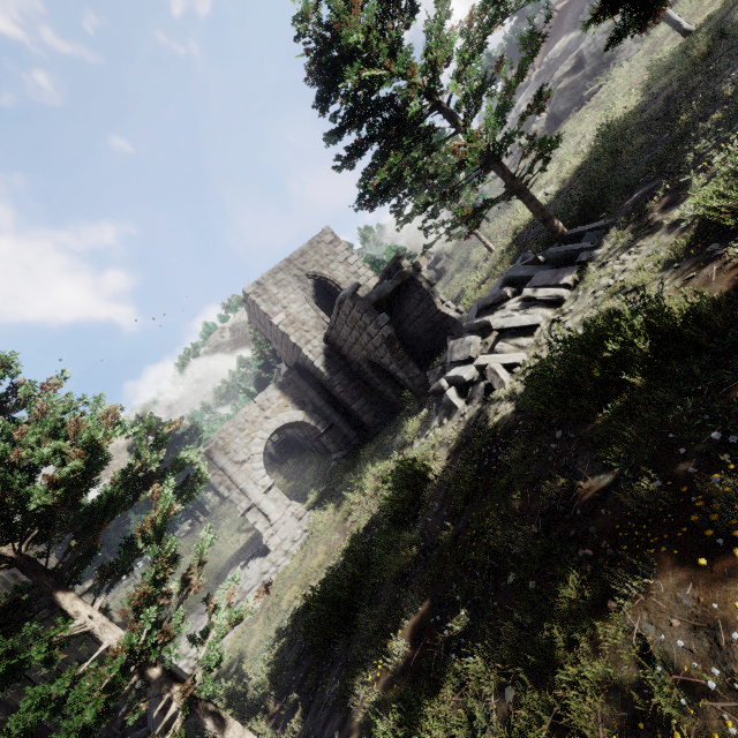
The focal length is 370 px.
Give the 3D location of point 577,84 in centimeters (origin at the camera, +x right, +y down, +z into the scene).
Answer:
(1774, -2423, 3145)

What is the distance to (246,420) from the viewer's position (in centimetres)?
1911

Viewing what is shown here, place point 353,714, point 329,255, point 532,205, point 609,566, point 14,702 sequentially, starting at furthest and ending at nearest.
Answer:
point 329,255 → point 532,205 → point 14,702 → point 353,714 → point 609,566

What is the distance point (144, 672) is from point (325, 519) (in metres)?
9.14

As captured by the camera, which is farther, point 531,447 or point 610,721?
point 531,447

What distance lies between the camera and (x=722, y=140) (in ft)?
23.1

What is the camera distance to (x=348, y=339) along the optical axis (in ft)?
52.6

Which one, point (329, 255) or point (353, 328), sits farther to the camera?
point (329, 255)

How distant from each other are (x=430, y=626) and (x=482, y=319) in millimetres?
7231

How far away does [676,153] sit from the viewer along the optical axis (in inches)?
338

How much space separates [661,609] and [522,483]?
2574 mm

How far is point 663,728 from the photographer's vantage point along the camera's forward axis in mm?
2234

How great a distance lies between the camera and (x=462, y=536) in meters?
5.50

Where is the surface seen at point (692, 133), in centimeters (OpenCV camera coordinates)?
(764, -557, 872)

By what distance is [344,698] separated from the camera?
18.6 feet

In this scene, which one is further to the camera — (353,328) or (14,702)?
(353,328)

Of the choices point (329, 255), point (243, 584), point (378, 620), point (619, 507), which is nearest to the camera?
point (619, 507)

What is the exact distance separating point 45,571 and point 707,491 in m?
9.00

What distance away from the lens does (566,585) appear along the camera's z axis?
3396 mm

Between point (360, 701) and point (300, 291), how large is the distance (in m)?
16.7

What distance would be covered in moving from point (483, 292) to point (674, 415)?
13712 mm

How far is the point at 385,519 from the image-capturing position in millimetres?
9141

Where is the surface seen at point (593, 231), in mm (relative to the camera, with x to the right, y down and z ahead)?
(5632, -3460, 9266)
